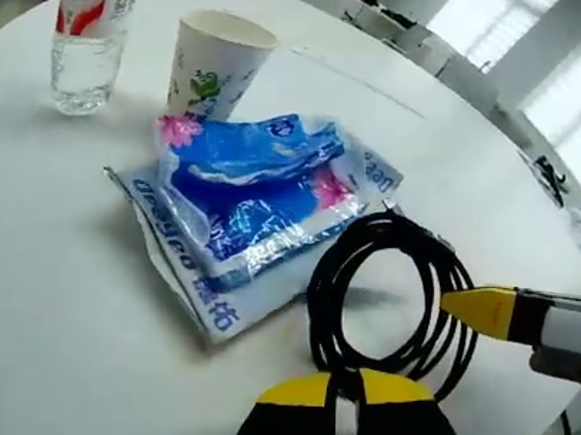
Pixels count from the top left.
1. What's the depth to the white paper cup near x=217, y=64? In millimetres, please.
Approximately 172 mm
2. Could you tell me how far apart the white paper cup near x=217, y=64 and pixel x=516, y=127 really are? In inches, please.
Approximately 120.0 in
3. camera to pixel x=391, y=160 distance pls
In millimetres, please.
Approximately 342 mm
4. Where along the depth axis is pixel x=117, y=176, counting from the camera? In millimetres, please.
Approximately 134 mm
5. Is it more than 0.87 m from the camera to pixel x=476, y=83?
Yep
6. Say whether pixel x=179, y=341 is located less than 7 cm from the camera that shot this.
Nope
